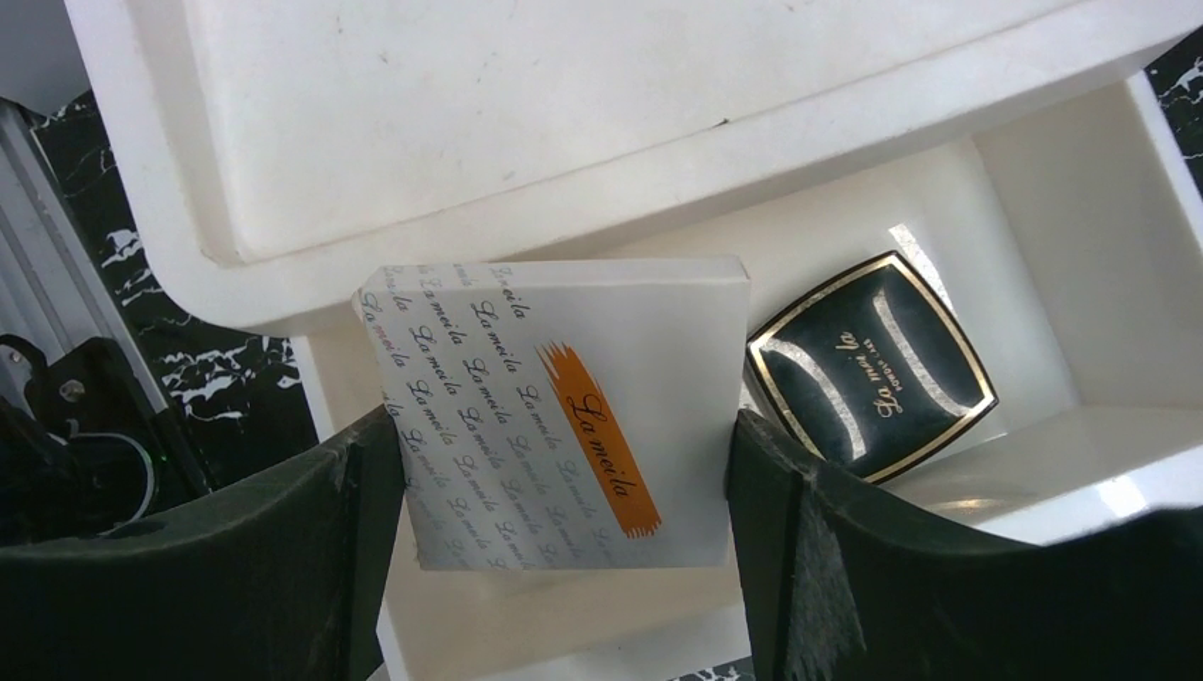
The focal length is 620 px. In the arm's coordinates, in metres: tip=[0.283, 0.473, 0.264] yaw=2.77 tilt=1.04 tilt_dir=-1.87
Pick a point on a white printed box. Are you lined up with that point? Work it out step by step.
White printed box: at (553, 369)
Spot straight below the gripper: (570, 419)
Error right in the image ≈ 0.002 m
Error up in the image ≈ 0.008 m
Image right, in the arm's axes = (cos(yaw), sin(yaw)) = (cos(2.77), sin(2.77)) = (-0.932, 0.363)
Image up, in the arm's axes = (-sin(yaw), cos(yaw)) = (-0.363, -0.932)
Move = error right · image right + error up · image up = 0.002 · (-0.932, 0.363) + 0.008 · (-0.363, -0.932) = (-0.005, -0.007) m
New position = tip + move = (0.283, 0.473) + (-0.005, -0.007) = (0.278, 0.466) m
Distance to move = √((-0.005)² + (-0.007)²) = 0.009 m
Lined up (within 0.02 m)? 0.009 < 0.02, so yes
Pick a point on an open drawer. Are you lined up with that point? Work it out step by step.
Open drawer: at (1050, 241)
Spot straight below the gripper: (570, 419)
Error right in the image ≈ 0.152 m
Error up in the image ≈ 0.058 m
Image right, in the arm's axes = (cos(yaw), sin(yaw)) = (cos(2.77), sin(2.77)) = (-0.932, 0.363)
Image up, in the arm's axes = (-sin(yaw), cos(yaw)) = (-0.363, -0.932)
Move = error right · image right + error up · image up = 0.152 · (-0.932, 0.363) + 0.058 · (-0.363, -0.932) = (-0.163, 0.001) m
New position = tip + move = (0.283, 0.473) + (-0.163, 0.001) = (0.120, 0.474) m
Distance to move = √((-0.163)² + 0.001²) = 0.163 m
Lined up (within 0.02 m)? 0.163 ≥ 0.02, so no
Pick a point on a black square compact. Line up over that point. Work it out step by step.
Black square compact: at (873, 366)
Spot straight below the gripper: (570, 419)
Error right in the image ≈ 0.093 m
Error up in the image ≈ 0.018 m
Image right, in the arm's axes = (cos(yaw), sin(yaw)) = (cos(2.77), sin(2.77)) = (-0.932, 0.363)
Image up, in the arm's axes = (-sin(yaw), cos(yaw)) = (-0.363, -0.932)
Move = error right · image right + error up · image up = 0.093 · (-0.932, 0.363) + 0.018 · (-0.363, -0.932) = (-0.093, 0.017) m
New position = tip + move = (0.283, 0.473) + (-0.093, 0.017) = (0.190, 0.490) m
Distance to move = √((-0.093)² + 0.017²) = 0.095 m
Lined up to begin with (within 0.02 m)? 0.095 ≥ 0.02, so no
